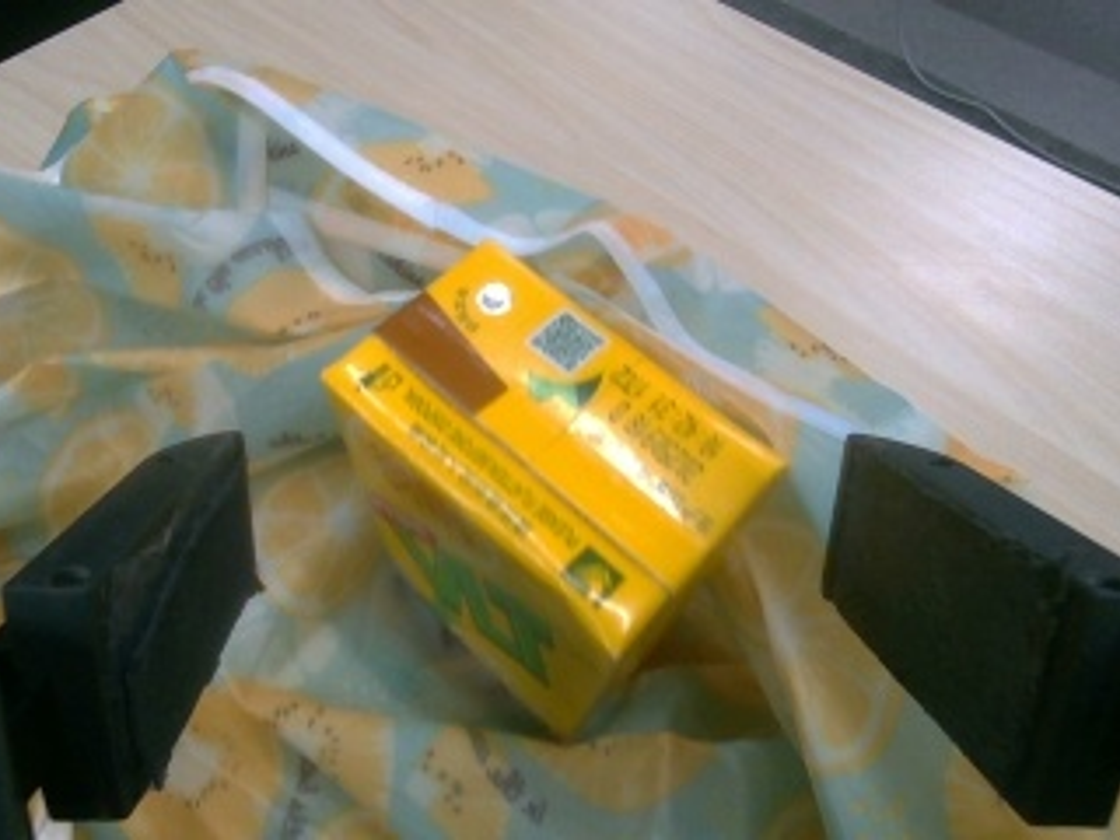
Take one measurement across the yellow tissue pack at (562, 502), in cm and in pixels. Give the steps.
Real size ≈ 6.2 cm
Opposite edges: (373, 337), (679, 604)
Apparent size = sqrt((679 - 373)^2 + (604 - 337)^2) = 406 px
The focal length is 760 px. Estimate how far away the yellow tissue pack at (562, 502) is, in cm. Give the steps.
Distance from the camera = focal length * real size / apparent size = 760 * 6.2 / 406 = 11.6 cm
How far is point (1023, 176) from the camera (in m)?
0.287
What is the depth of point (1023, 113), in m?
1.264
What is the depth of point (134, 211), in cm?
19.1
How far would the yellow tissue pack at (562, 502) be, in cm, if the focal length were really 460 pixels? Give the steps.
Distance from the camera = focal length * real size / apparent size = 460 * 6.2 / 406 = 7.0 cm
